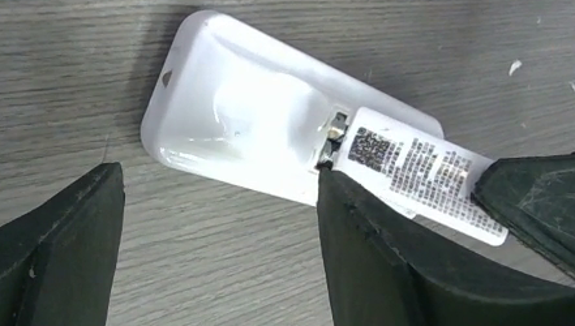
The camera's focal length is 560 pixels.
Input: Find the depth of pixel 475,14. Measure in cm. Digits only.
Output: 26.1
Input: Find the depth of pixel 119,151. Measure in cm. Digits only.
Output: 17.1
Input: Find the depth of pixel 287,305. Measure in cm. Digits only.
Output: 24.1
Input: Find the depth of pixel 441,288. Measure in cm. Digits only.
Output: 6.9
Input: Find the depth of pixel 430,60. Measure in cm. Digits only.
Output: 25.1
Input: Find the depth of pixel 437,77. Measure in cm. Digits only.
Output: 25.8
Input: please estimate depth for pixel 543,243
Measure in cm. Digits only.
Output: 17.5
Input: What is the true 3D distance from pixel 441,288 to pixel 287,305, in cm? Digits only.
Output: 17.8
